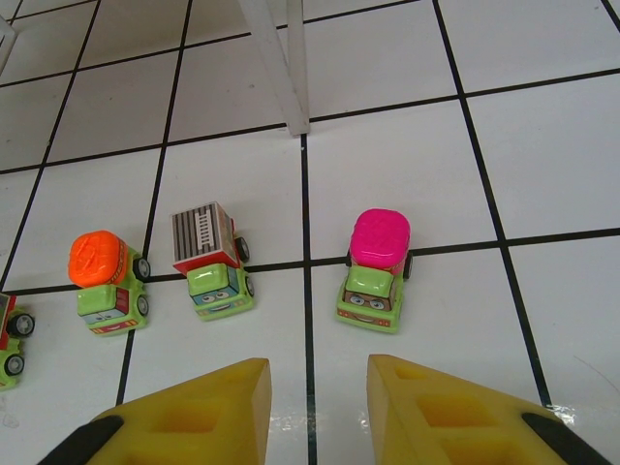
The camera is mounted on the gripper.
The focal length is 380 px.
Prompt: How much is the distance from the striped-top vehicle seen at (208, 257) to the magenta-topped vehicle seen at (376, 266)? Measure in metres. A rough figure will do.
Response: 0.08

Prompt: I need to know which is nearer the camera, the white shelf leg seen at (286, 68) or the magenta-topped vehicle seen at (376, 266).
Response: magenta-topped vehicle

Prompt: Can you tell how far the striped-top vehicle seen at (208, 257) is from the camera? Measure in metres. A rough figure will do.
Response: 0.18

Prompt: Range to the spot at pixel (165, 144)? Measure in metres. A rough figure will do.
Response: 0.27

